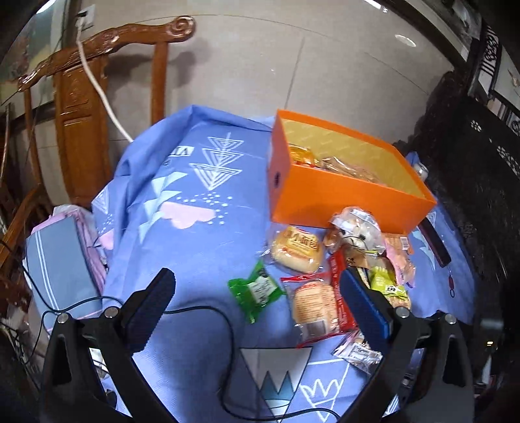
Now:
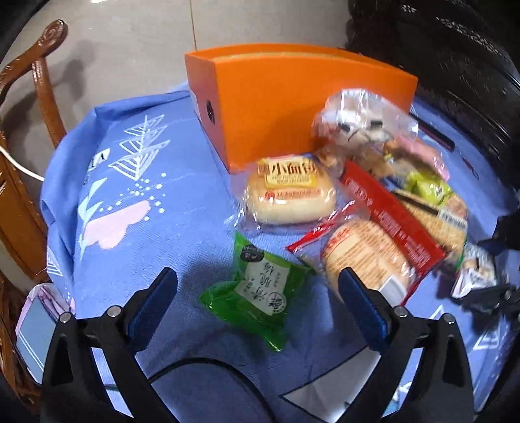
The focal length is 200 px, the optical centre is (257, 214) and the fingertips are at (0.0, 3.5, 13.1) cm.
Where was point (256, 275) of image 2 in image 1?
[260, 283]
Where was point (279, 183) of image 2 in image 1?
[293, 245]
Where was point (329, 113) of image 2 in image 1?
[339, 219]
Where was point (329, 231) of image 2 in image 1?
[306, 280]
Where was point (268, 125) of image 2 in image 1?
[307, 205]
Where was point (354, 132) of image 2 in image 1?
[347, 236]
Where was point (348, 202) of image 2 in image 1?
[325, 271]
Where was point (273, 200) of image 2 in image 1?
[285, 253]
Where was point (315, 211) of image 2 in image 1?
[303, 268]
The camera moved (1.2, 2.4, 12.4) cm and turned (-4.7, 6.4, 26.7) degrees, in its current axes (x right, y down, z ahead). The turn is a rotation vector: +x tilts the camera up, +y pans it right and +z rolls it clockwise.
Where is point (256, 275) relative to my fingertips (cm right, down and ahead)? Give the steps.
Match in image 1: (260, 283)
Lens distortion: too large to triangulate
Depth by eye: about 10.5 cm
Right of the camera: about 0.0 cm
Down from the camera: about 3.4 cm
From the fingertips = (right, down, depth) - fingertips = (0.0, 3.4, 10.5) - (0.0, 3.5, 13.1) = (0.0, -0.1, -2.6) cm
Between the fingers? yes
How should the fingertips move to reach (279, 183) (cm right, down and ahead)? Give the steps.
Match in image 1: (293, 245)
Lens distortion: small
Without the rotation = (293, 245) rotated by (4.7, -6.4, -26.7) degrees = (277, 215)
Disparity in y = 215 - 183 = 32 px
Pixels from centre = 215 - 214 = 1 px
Depth = (focal length * move down - pixels from centre * move ahead) / disparity = (200 * 2.4 - 1 * 12.4) / 32 = (480 - 12.4) / 32 = 467.6 / 32 = 14.6 cm
Right of the camera = (x - centre x) * depth / focal length = (279 - 257) * 14.6 / 200 = 1.6 cm
Down from the camera = (y - centre y) * depth / focal length = (183 - 214) * 14.6 / 200 = -2.3 cm
From the fingertips = (right, down, depth) - fingertips = (1.6, -2.3, 14.6) - (0.0, 3.5, 13.1) = (1.6, -5.8, 1.5) cm
Between the fingers? no
